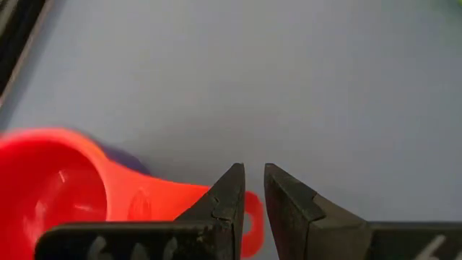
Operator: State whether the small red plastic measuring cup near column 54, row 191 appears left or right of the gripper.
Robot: Relative to the gripper, the small red plastic measuring cup near column 54, row 191 is on the left.
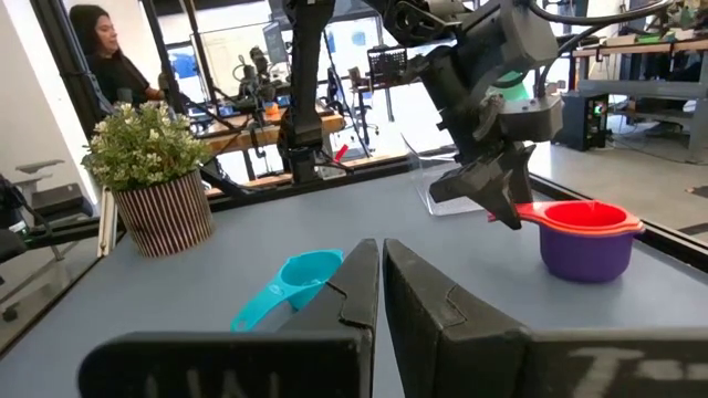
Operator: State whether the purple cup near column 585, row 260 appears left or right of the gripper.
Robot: Relative to the gripper, the purple cup near column 585, row 260 is on the right.
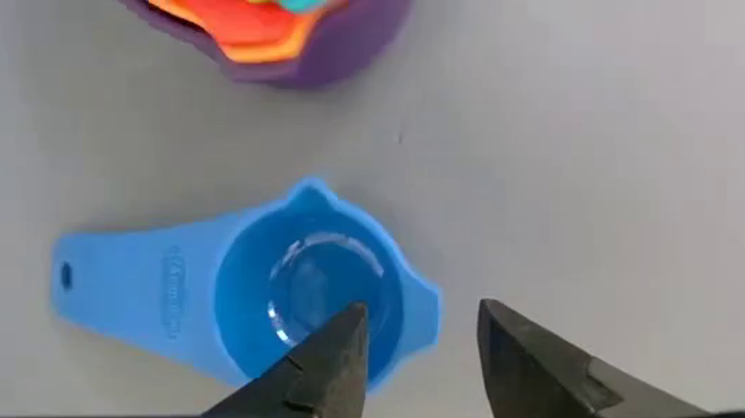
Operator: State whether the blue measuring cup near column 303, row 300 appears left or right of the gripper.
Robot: Relative to the gripper, the blue measuring cup near column 303, row 300 is on the left.
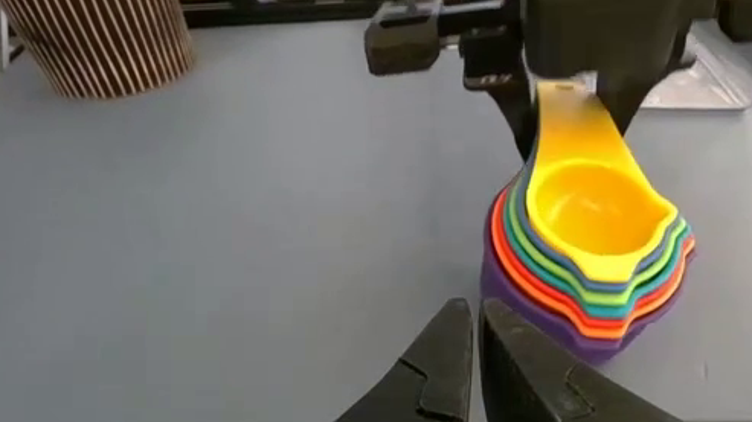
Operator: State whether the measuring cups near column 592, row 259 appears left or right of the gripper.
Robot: Relative to the gripper, the measuring cups near column 592, row 259 is on the right.
